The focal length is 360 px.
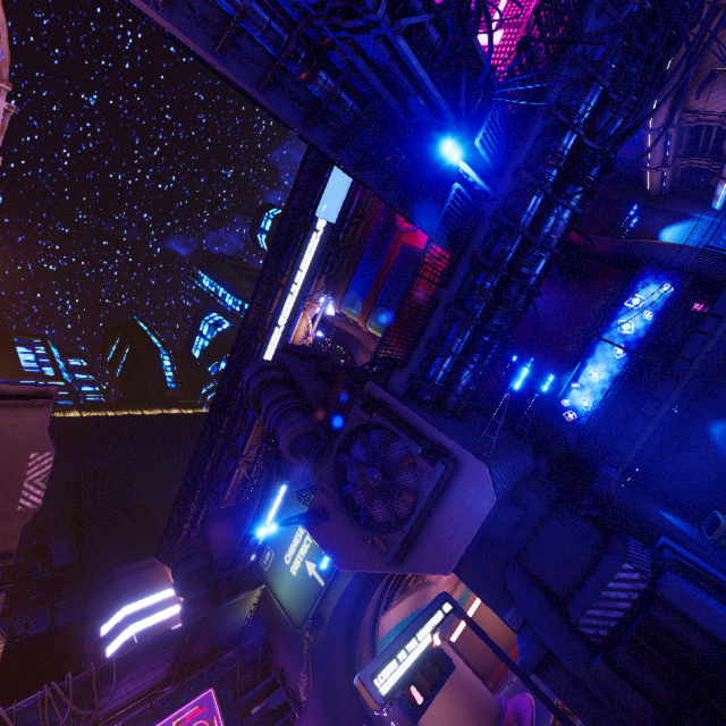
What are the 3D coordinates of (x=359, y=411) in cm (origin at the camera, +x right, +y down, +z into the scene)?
(-15, 178, 1343)

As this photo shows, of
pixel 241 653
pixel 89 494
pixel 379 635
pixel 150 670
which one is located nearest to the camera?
pixel 150 670

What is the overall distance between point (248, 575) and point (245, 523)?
4295 mm

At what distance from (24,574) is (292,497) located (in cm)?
6962

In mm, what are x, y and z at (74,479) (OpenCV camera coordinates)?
(-54578, 21981, 68625)

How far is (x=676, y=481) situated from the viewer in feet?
62.0

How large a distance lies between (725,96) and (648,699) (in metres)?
28.7

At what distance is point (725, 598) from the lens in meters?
10.8

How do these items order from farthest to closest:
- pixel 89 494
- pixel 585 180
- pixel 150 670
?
pixel 89 494 > pixel 150 670 > pixel 585 180

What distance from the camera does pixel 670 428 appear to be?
19172 mm

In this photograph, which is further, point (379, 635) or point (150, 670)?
point (379, 635)

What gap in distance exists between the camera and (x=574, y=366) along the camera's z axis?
92.9ft

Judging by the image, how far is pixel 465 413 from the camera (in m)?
15.4

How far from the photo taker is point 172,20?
9.44 metres

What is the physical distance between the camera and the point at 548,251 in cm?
1352

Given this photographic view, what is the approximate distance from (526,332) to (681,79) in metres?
20.8

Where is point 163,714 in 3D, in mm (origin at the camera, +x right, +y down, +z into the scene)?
(-9812, 17304, 17891)

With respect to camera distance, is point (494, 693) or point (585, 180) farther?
point (494, 693)

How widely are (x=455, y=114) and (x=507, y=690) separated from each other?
6083 centimetres

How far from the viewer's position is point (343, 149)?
1465 centimetres

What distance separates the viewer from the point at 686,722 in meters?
9.33

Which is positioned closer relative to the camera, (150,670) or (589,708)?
(589,708)

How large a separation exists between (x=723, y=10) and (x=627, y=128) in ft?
51.4
